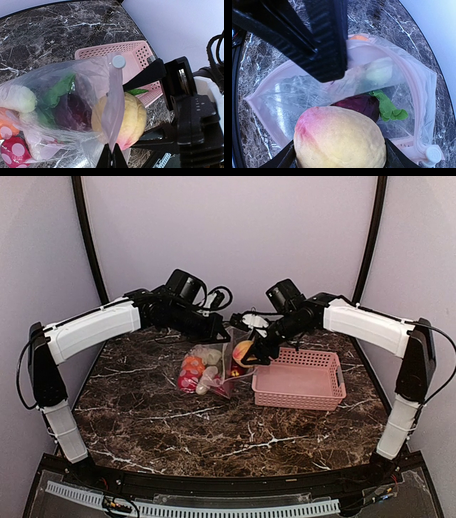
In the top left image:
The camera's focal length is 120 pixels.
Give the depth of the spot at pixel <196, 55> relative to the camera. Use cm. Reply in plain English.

About 49.0cm from the camera.

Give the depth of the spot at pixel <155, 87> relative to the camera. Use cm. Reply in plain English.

About 44.9cm from the camera.

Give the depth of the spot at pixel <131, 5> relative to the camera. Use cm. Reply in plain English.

About 60.5cm from the camera.

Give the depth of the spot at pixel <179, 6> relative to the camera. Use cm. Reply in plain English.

About 43.3cm from the camera.

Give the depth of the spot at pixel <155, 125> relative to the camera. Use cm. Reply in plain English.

About 45.1cm from the camera.

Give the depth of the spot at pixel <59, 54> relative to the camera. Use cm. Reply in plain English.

About 33.2cm from the camera.

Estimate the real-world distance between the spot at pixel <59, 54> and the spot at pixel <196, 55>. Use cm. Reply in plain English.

It comes to 61.7cm.

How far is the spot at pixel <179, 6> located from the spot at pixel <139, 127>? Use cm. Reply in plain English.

Best guess: 61.3cm.

